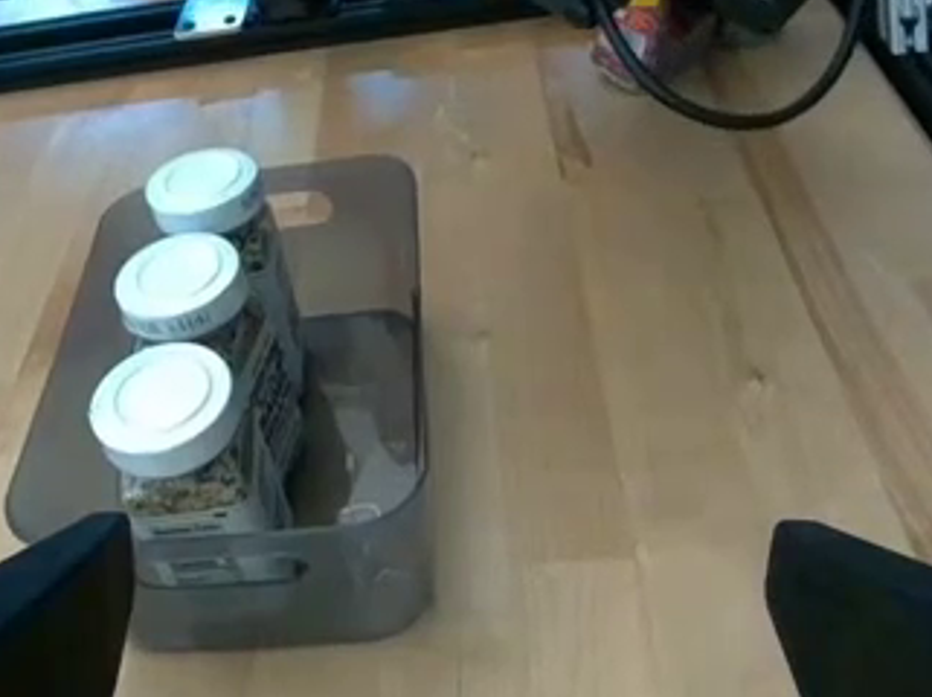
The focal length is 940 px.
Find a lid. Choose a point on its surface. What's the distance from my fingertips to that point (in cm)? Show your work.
Where the fingertips would meet: pixel (429, 564), depth ≈ 11.0 cm
Lid: pixel (164, 416), depth ≈ 27.8 cm
Ahead = object depth - fingertip depth = 27.8 - 11.0 = 16.8 cm
Right of the fingertips ≈ -6.3 cm
Down from the fingertips ≈ -1.4 cm
Straight-line distance = √(ahead² + right² + down²) = √(16.8² + (-6.3)² + (-1.4)²) = 18.0 cm
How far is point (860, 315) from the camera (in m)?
0.408
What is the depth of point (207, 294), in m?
0.313
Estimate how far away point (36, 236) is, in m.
0.559
